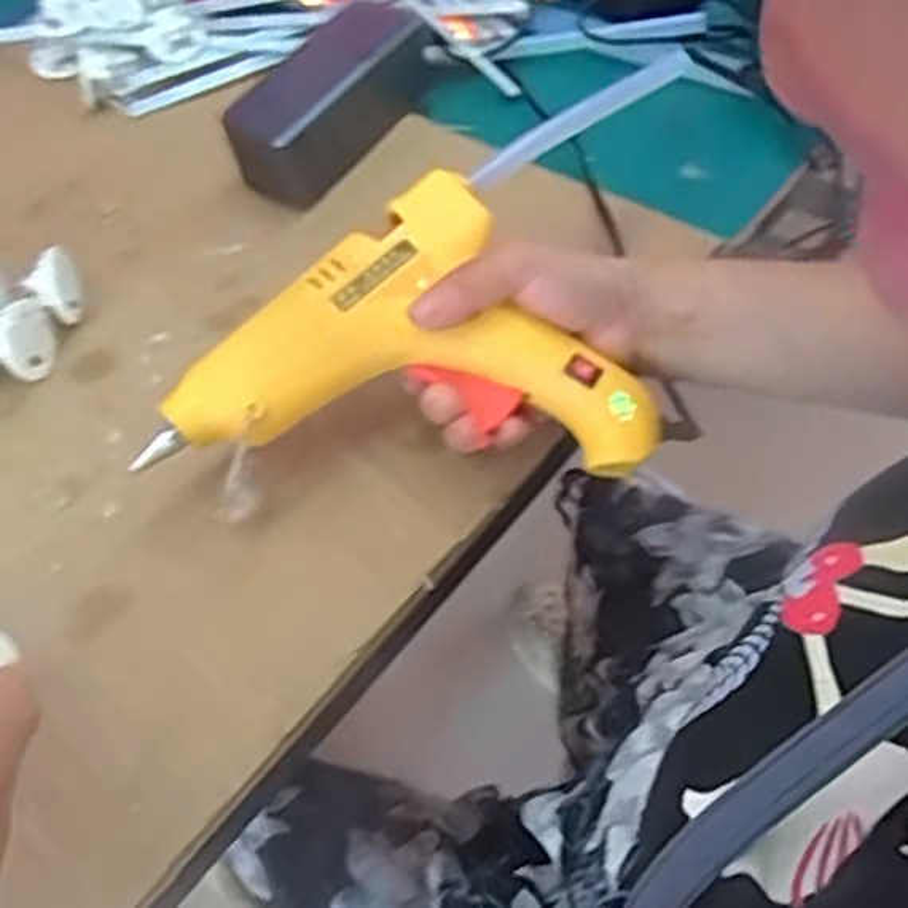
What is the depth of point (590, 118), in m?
0.46
